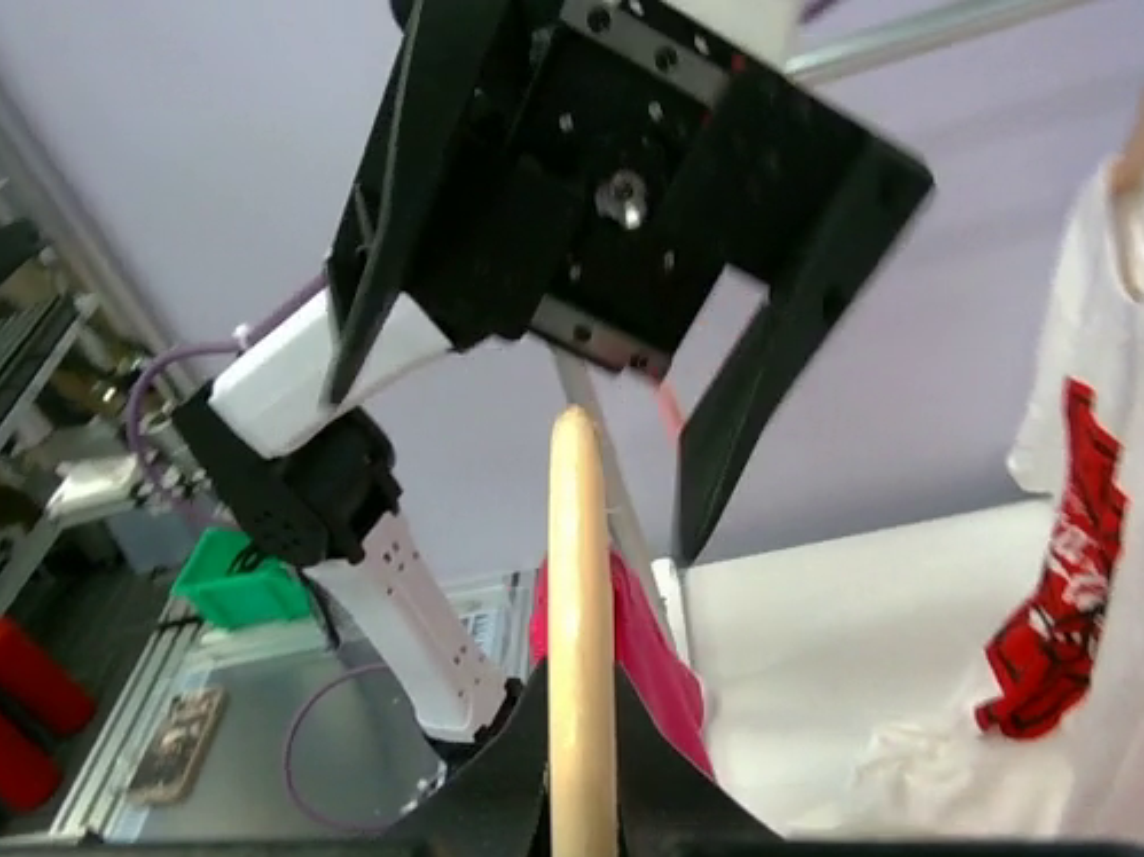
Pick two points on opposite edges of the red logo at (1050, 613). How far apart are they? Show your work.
Physical size ≈ 24.3 cm
Edge pixels: (1019, 739), (1098, 423)
Size in pixels = √((1098 - 1019)² + (739 - 423)²) = 326 px
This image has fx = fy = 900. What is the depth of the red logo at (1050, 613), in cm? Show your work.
Depth = focal length × physical size / size in pixels = 900 × 24.3 / 326 = 67.1 cm
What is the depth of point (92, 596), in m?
2.87
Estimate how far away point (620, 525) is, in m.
0.67
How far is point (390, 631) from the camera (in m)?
0.61
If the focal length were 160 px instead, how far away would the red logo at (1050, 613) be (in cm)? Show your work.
Depth = focal length × physical size / size in pixels = 160 × 24.3 / 326 = 11.9 cm
